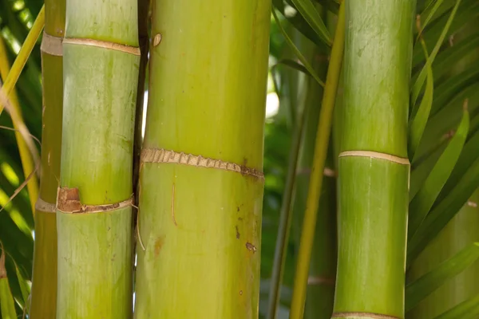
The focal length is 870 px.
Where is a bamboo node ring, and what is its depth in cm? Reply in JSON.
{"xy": [195, 161], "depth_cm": 71.1}
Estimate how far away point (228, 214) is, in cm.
71.5
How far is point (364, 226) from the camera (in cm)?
72.3
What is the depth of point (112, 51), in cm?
69.7
